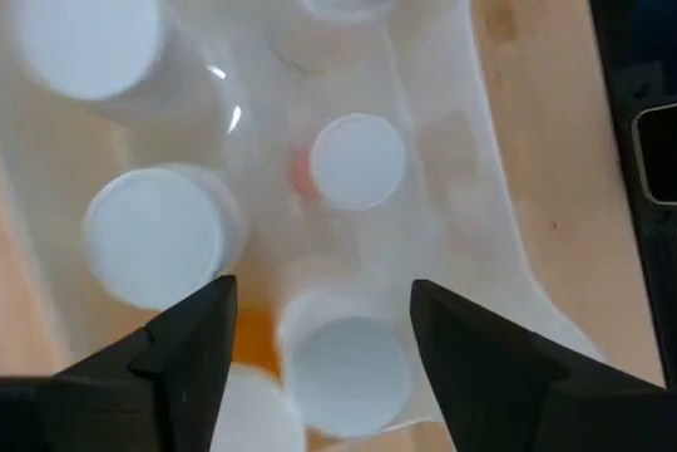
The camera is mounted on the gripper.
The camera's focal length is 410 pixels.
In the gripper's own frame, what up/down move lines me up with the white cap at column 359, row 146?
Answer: up by 3.8cm
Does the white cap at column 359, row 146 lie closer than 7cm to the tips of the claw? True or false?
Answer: true
